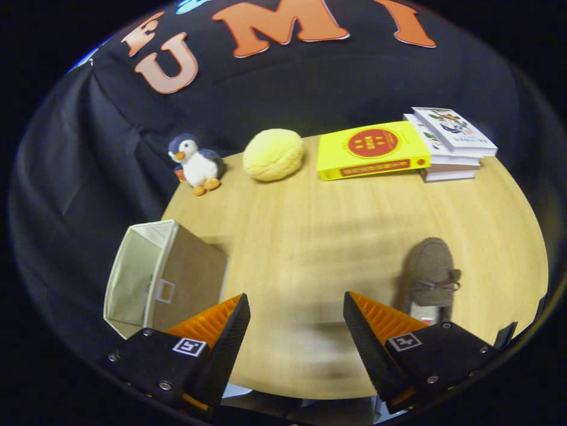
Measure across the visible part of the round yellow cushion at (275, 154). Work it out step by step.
Physical size ≈ 15.2 cm
Edge pixels: (243, 154), (303, 154)
Apparent size = 303 − 243 = 60 px
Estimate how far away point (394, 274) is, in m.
0.293
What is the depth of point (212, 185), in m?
0.591
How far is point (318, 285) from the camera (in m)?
0.327
